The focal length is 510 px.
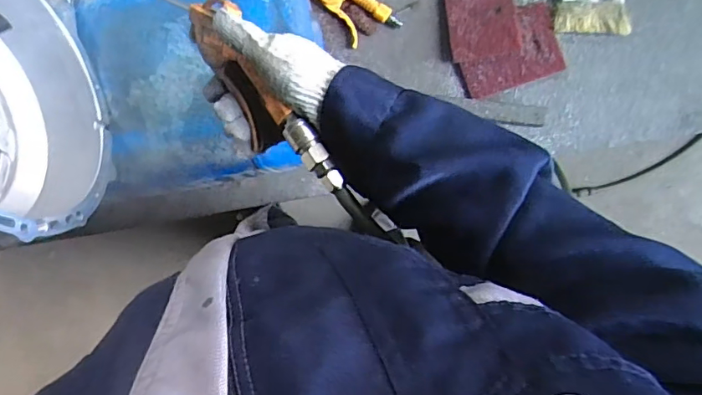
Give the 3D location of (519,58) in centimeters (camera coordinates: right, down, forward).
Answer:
(26.7, -22.4, 84.2)

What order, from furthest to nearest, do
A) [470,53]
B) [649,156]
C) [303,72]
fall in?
[649,156], [470,53], [303,72]

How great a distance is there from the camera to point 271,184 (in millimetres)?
880

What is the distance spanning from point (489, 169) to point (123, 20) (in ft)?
1.730

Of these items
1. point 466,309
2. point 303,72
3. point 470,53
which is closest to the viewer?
point 466,309

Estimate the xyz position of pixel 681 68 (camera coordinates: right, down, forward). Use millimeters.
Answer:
(535, -212, 880)

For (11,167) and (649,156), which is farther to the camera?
(649,156)

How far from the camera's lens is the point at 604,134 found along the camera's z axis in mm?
861

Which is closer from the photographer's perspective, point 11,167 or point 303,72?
point 303,72

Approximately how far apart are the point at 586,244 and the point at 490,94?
588mm

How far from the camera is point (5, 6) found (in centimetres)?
56.3

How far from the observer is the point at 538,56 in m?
0.846

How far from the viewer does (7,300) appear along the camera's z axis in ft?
4.612

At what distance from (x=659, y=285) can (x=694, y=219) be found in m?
1.333

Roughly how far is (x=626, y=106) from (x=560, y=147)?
0.123 m

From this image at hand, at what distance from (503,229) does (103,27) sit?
569 mm

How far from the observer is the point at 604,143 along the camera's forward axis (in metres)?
0.867

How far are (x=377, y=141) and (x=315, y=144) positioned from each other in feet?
0.192

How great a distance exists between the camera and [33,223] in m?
0.453

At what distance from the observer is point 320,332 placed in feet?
0.645

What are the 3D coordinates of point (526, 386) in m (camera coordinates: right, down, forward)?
(0.054, 0.059, 0.167)

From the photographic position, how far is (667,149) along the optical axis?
54.33 inches

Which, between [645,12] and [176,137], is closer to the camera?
[176,137]
